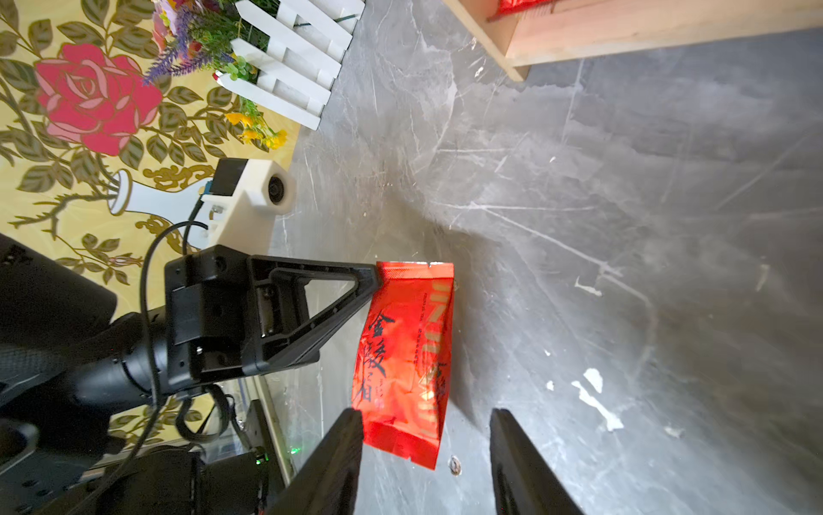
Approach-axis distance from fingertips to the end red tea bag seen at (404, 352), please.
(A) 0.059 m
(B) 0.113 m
A

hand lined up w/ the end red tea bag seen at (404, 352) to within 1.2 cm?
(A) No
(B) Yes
A

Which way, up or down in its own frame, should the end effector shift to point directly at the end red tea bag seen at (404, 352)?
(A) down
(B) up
A

